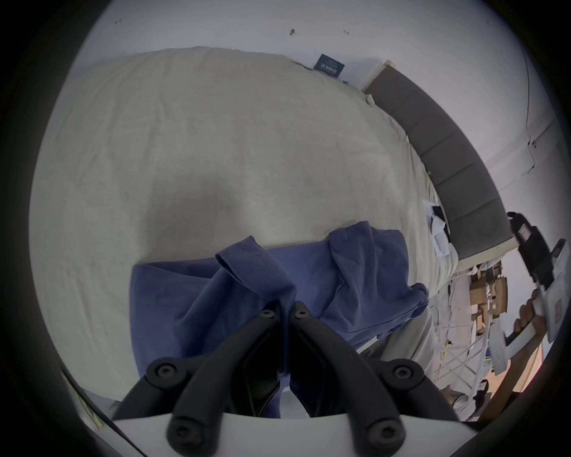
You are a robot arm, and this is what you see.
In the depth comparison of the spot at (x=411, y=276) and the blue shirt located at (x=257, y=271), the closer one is the blue shirt located at (x=257, y=271).
